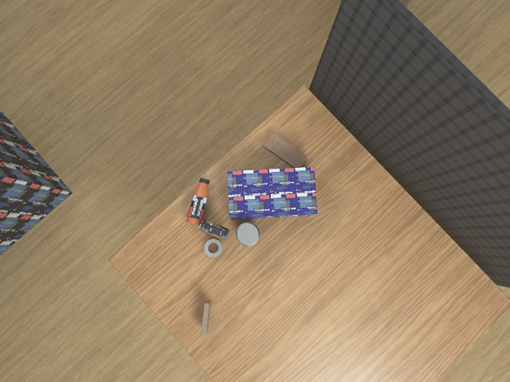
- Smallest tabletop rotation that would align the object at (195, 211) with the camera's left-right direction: 77 degrees
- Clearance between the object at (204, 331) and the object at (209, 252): 128 millimetres
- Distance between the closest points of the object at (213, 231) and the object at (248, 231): 24 millimetres
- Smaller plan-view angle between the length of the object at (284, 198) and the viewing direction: 86 degrees
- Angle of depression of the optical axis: 84 degrees
